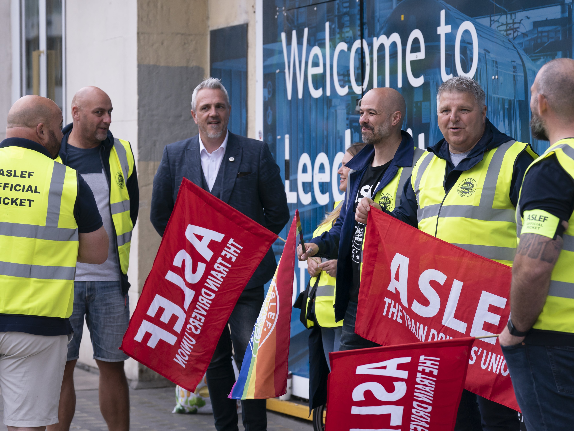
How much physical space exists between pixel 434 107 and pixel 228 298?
1940 millimetres

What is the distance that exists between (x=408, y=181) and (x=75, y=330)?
2.41m

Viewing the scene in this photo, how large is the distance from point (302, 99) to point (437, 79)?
2.40m

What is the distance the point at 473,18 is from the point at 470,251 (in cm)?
245

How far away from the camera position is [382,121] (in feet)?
24.7

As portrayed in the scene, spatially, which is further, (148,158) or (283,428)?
(148,158)

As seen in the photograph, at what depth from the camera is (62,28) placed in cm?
1553

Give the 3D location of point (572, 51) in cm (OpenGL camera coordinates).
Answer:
(152, 87, -747)

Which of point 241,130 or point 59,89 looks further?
point 59,89

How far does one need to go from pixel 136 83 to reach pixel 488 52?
5.07 m

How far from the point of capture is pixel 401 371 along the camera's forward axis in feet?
19.2

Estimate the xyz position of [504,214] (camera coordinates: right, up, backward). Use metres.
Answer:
(0.97, 0.00, -6.27)

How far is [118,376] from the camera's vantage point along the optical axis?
8611 millimetres

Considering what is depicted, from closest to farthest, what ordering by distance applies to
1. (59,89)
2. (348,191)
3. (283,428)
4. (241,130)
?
(348,191) < (283,428) < (241,130) < (59,89)

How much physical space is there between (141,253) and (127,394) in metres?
4.06

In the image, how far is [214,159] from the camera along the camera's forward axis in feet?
28.9

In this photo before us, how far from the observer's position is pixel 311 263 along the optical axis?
8.73 m

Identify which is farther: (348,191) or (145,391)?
(145,391)

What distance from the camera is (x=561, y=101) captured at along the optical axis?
16.4ft

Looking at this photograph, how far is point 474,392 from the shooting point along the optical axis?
20.5 feet

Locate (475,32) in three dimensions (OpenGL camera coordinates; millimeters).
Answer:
(1127, 1091, -8389)

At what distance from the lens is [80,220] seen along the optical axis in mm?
6588

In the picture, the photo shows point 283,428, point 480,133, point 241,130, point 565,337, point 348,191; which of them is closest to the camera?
point 565,337
